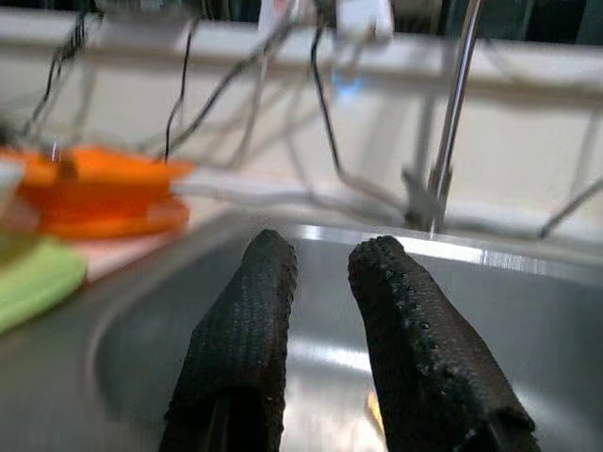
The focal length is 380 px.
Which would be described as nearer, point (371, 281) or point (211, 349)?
point (211, 349)

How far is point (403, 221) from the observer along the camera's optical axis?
52.7 centimetres

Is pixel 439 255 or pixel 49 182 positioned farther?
pixel 439 255

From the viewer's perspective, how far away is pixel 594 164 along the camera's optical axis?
0.491 metres

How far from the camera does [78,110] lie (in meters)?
0.620

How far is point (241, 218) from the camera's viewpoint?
1.557ft

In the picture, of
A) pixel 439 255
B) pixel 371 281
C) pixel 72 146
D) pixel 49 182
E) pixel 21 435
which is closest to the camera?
pixel 371 281

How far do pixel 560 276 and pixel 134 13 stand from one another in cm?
63.1

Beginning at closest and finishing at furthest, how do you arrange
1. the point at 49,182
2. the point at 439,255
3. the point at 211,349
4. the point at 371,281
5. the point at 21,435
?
the point at 211,349 < the point at 371,281 < the point at 21,435 < the point at 49,182 < the point at 439,255

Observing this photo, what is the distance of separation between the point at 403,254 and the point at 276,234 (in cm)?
3.4

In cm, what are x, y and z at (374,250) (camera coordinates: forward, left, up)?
(9.7, -1.9, -0.7)

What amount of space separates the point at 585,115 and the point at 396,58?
0.253 meters

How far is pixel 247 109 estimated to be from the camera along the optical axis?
563 mm

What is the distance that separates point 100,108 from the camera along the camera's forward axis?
1.999 feet

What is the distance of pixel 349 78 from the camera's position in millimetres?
521

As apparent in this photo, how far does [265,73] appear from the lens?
51.7cm

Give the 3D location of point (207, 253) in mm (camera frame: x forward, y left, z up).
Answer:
(381, 93, -32)

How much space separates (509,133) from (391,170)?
0.161m

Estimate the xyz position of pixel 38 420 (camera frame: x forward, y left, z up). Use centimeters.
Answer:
(13.4, 9.3, -7.1)

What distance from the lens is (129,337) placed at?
25.1cm

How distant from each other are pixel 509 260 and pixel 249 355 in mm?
458

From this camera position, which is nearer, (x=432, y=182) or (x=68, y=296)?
(x=68, y=296)

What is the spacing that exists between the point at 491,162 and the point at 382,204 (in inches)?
6.23
